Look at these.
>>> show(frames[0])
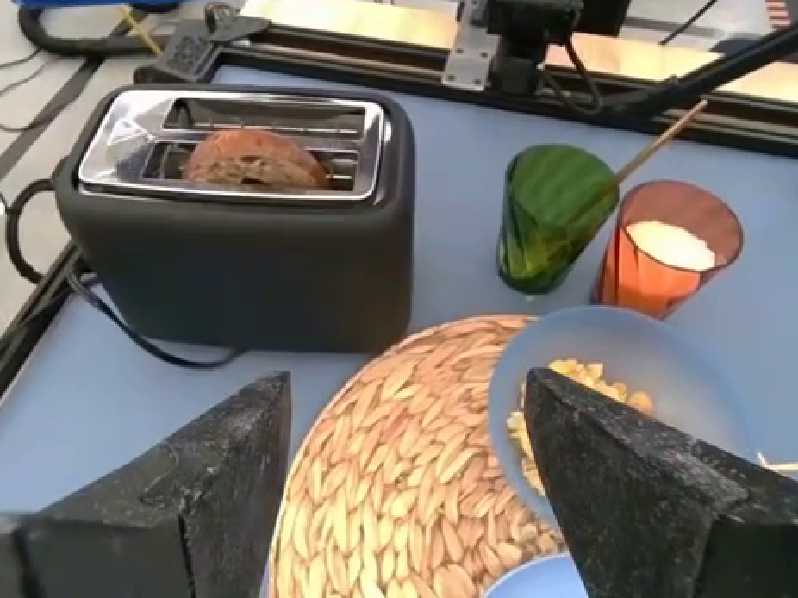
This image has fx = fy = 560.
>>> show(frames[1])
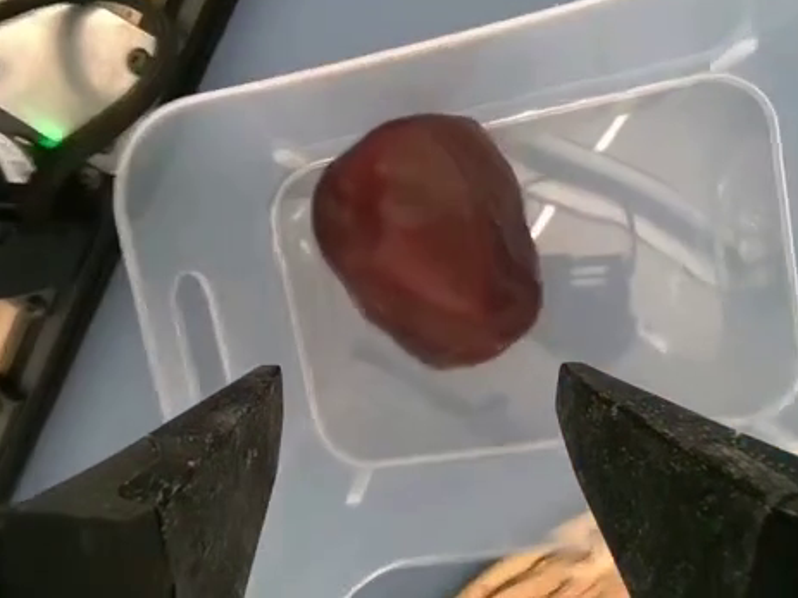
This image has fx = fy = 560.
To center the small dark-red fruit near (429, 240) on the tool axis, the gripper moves 0.2 inches right and 0.8 inches up.
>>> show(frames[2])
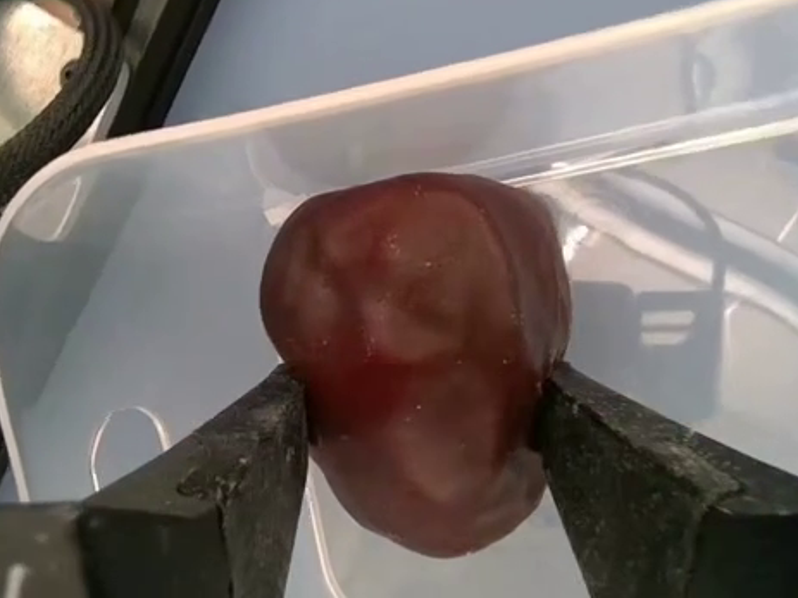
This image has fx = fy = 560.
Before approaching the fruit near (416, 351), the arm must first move 0.1 inches left and 0.7 inches up.
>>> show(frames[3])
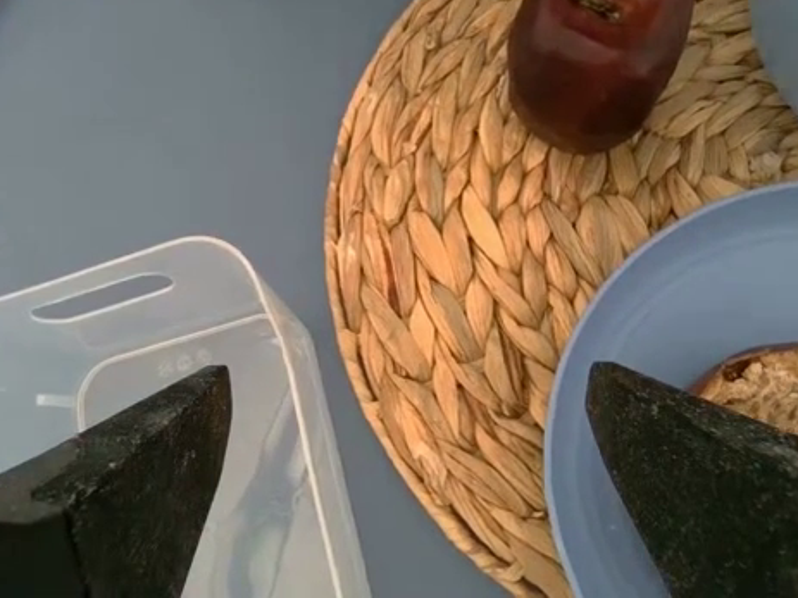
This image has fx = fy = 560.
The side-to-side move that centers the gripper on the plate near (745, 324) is 5.0 inches right.
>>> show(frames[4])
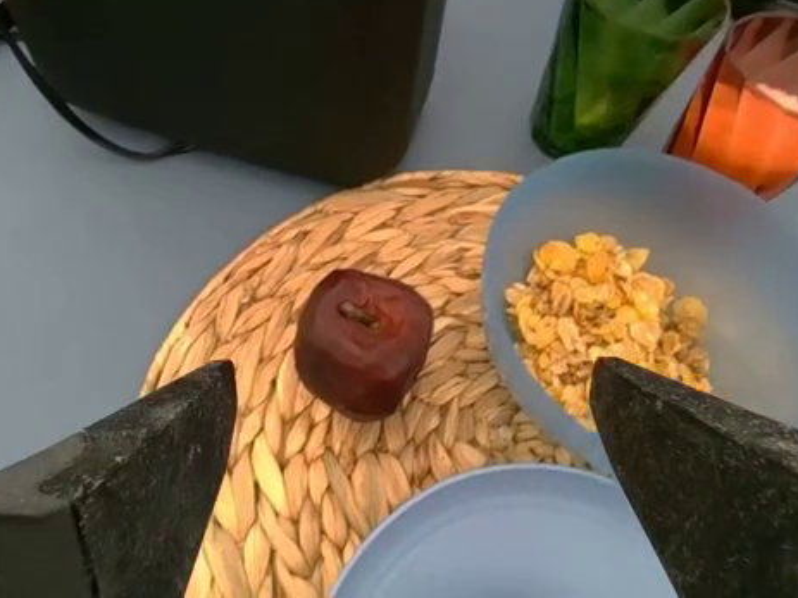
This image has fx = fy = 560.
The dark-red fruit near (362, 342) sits 4.4 inches from the gripper's fingertips.
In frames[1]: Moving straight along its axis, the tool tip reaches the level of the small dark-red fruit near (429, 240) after 1.4 inches.
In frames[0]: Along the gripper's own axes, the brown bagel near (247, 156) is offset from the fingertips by 3.3 inches left, 0.7 inches up and 9.7 inches forward.
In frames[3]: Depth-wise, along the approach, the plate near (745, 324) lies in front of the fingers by 3.5 inches.
